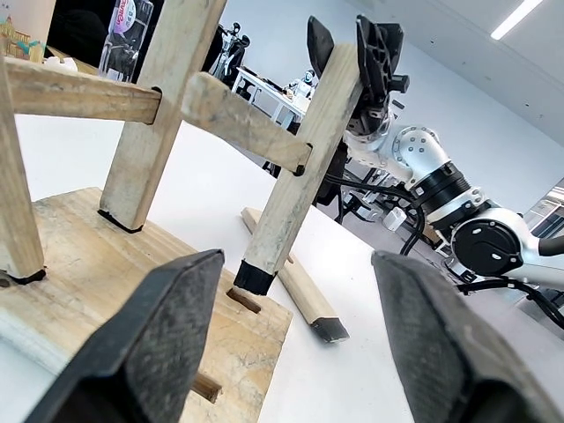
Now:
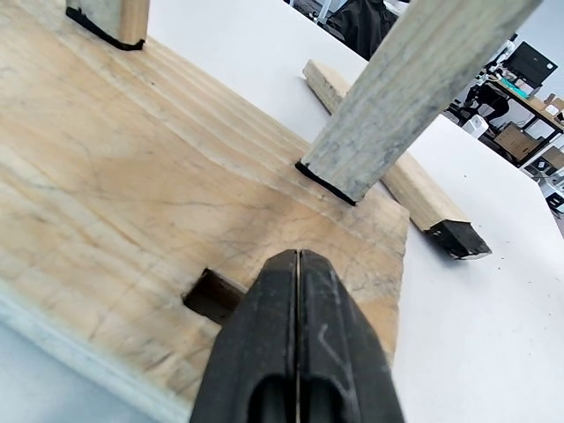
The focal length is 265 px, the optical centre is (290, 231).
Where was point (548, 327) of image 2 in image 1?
[394, 386]
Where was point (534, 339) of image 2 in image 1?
[379, 394]
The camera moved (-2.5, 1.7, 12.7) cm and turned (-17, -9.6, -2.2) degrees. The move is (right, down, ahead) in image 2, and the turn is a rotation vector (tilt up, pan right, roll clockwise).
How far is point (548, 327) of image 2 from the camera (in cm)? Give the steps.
Same point in image 1: (394, 386)
Lens distortion: small
Corrected for the turn = (394, 386) rotated by (17, 9.6, 2.2) degrees = (428, 305)
Disparity in x = 428 - 548 = -120 px
Pixels from centre = 428 - 290 = 138 px
Depth = (focal length * move right - pixels from centre * move ahead) / disparity = (265 * (-2.5) - 138 * 12.7) / (-120) = (-662.5 - 1752.6) / (-120) = -2415.1 / (-120) = 20.1 cm
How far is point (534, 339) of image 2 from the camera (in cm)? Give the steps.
Same point in image 1: (379, 394)
Lens distortion: small
Corrected for the turn = (379, 394) rotated by (17, 9.6, 2.2) degrees = (412, 310)
Disparity in x = 412 - 534 = -122 px
Pixels from centre = 412 - 290 = 122 px
Depth = (focal length * move right - pixels from centre * move ahead) / disparity = (265 * (-2.5) - 122 * 12.7) / (-122) = (-662.5 - 1549.4) / (-122) = -2211.9 / (-122) = 18.1 cm
